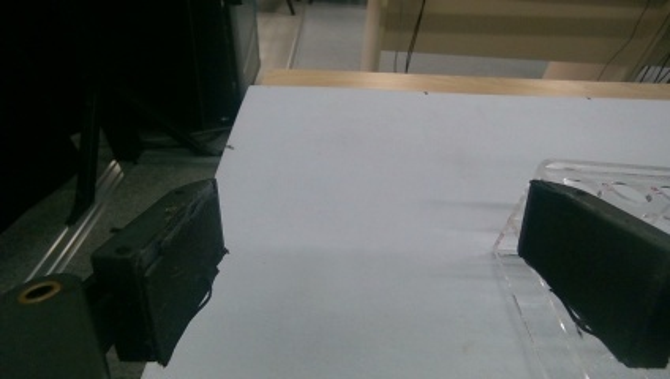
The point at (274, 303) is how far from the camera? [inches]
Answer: 7.3 inches
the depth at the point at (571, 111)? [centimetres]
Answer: 38.2 centimetres
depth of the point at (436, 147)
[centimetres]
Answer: 31.0 centimetres
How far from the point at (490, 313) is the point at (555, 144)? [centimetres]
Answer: 21.7 centimetres
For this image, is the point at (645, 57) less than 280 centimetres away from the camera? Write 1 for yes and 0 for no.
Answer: 1
